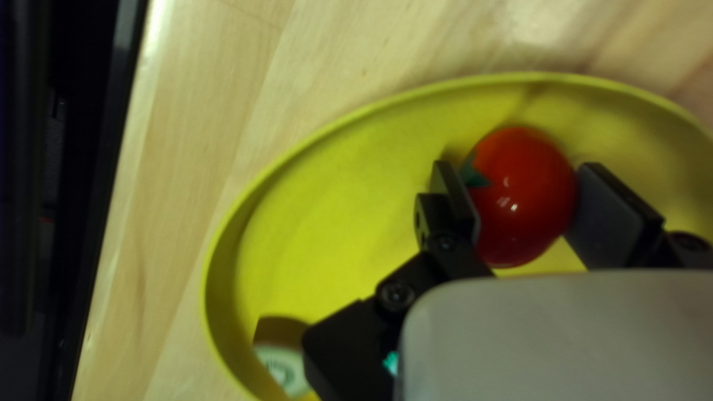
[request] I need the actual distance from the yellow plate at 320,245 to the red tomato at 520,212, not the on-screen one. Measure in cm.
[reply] About 9.1 cm, straight-line.
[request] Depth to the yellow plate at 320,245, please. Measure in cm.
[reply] Its depth is about 18.8 cm.
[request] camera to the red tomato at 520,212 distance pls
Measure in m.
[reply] It's about 0.139 m away.
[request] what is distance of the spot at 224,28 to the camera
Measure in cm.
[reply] Approximately 13.7 cm.
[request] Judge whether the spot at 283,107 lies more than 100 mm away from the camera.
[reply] Yes
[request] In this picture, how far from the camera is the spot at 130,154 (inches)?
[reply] Estimated at 6.4 in.
